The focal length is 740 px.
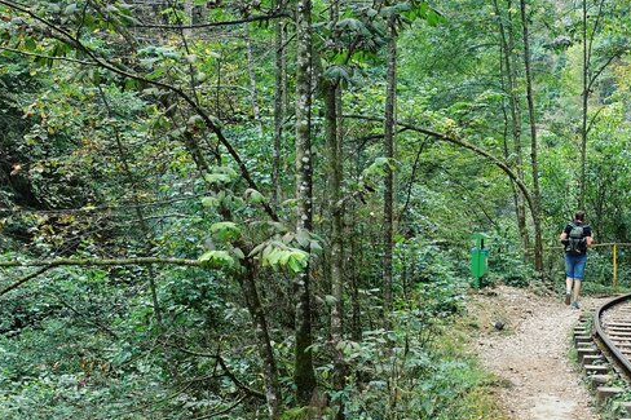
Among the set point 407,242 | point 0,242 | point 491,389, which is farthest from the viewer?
point 0,242

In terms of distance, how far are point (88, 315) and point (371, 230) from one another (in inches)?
139

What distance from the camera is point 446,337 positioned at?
10.7 meters

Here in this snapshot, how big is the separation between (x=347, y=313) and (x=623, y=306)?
369 inches

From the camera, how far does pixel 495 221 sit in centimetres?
2022

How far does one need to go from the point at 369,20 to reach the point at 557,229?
735 inches

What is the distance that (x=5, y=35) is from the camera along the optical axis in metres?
5.60

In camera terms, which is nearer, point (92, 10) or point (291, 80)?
point (92, 10)

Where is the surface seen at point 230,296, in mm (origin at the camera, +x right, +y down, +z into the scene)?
(-860, 971, 8413)

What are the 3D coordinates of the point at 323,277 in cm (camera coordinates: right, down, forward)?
(12, 70, 773)

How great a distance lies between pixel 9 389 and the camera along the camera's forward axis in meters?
9.30

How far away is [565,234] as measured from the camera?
15.8 meters

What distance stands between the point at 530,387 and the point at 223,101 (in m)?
5.23

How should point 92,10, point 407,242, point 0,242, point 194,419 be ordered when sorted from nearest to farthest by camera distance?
point 92,10
point 194,419
point 407,242
point 0,242

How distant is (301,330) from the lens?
6683 millimetres

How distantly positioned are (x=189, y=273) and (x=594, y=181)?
1859 centimetres

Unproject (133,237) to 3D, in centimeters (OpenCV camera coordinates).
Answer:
(-210, 39, 980)

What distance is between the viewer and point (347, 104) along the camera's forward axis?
40.4 ft

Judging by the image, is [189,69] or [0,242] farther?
[0,242]

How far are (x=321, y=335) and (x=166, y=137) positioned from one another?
245cm

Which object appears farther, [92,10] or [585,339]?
[585,339]

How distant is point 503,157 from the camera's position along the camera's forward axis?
17994mm

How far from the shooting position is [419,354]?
26.9 ft
